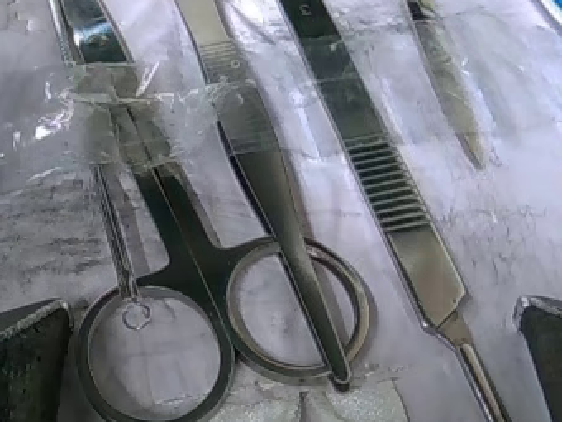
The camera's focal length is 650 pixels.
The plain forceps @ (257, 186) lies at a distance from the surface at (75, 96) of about 4 cm.
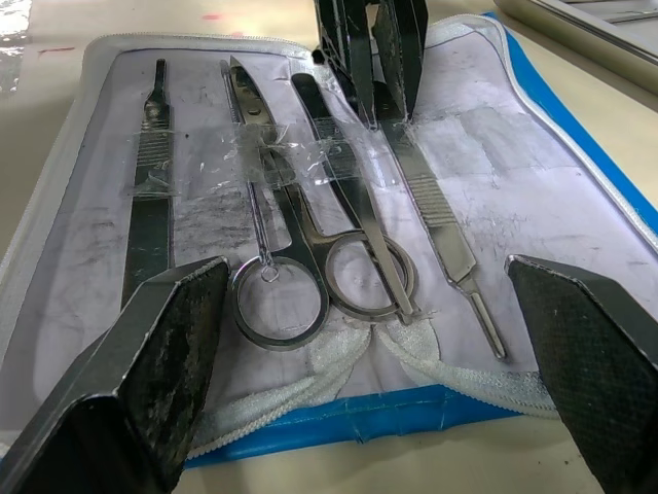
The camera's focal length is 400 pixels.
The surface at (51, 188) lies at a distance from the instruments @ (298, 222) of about 7 cm.
